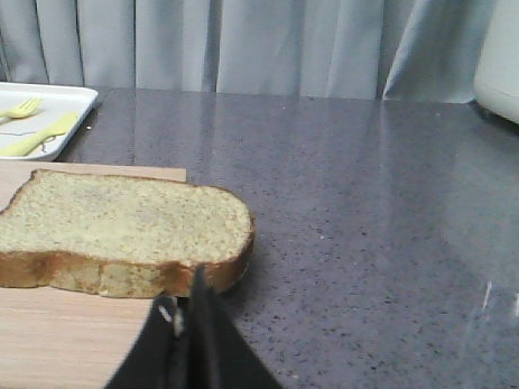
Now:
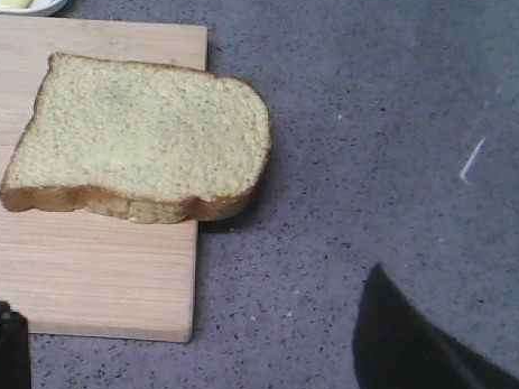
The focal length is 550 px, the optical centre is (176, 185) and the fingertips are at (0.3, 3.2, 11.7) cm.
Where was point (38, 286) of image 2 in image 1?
out of view
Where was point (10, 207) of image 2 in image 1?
out of view
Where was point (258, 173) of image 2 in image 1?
[241, 248]
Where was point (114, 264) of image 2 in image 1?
[79, 331]
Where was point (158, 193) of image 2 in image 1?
[134, 258]
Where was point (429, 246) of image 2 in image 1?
[439, 337]
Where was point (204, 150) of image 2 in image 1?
[184, 230]
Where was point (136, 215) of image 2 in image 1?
[107, 286]
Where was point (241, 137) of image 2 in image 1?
[222, 223]
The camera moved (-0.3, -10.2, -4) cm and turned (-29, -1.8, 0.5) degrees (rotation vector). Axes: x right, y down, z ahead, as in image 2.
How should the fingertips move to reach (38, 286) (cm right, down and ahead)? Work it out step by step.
Same point in image 1: out of view, so can't triangulate
Depth ≈ 27.6 cm
Right of the camera = (x − centre x) × depth / focal length = (38 − 176) × 27.6 / 550 = -6.9 cm
Down from the camera = (y − centre y) × depth / focal length = (286 − 185) × 27.6 / 550 = 5.1 cm
Offset = (right, down, depth) − fingertips = (-6.9, 5.1, 27.6) − (0.3, 3.2, 11.7) = (-7.2, 1.9, 15.9) cm
Between the fingers? no
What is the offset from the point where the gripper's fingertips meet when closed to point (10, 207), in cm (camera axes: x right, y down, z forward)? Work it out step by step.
Same point in image 1: out of view, so can't triangulate
Depth ≈ 30.1 cm
Right of the camera = (x − centre x) × depth / focal length = (10 − 176) × 30.1 / 550 = -9.1 cm
Down from the camera = (y − centre y) × depth / focal length = (207 − 185) × 30.1 / 550 = 1.2 cm
Offset = (right, down, depth) − fingertips = (-9.1, 1.2, 30.1) − (0.3, 3.2, 11.7) = (-9.4, -2.0, 18.4) cm
Between the fingers? no
